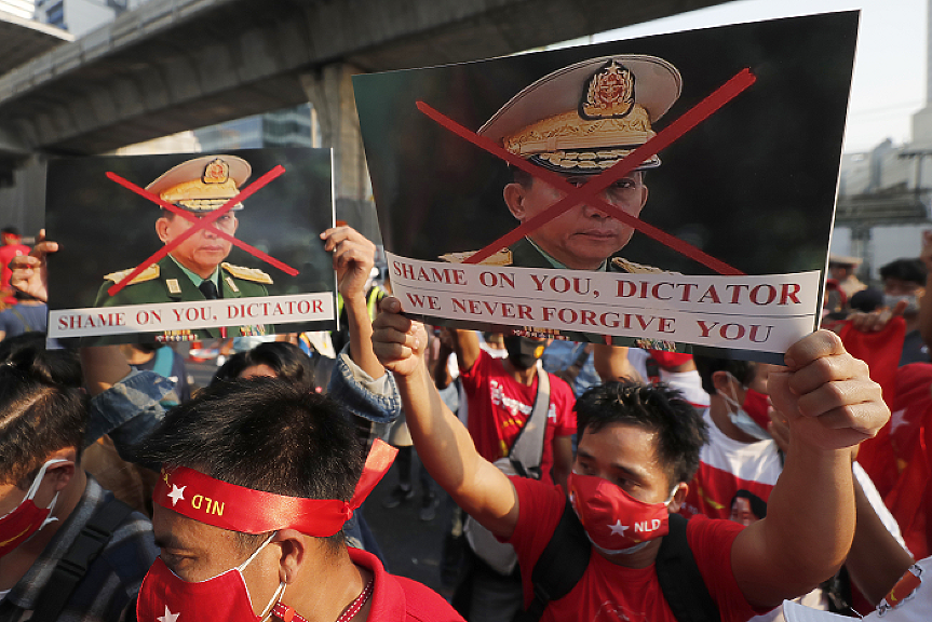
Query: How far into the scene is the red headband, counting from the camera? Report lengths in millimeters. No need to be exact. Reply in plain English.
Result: Looks like 667 mm.
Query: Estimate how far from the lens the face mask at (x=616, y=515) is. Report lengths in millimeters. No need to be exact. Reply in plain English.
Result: Maybe 870 mm.
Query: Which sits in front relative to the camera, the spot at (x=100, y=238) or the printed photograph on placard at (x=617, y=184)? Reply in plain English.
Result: The printed photograph on placard at (x=617, y=184) is the nearer one.
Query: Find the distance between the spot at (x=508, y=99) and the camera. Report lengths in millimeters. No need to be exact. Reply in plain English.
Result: The spot at (x=508, y=99) sits about 662 mm away.
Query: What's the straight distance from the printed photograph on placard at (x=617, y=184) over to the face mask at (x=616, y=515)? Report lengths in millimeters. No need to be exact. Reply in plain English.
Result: Just about 477 mm.
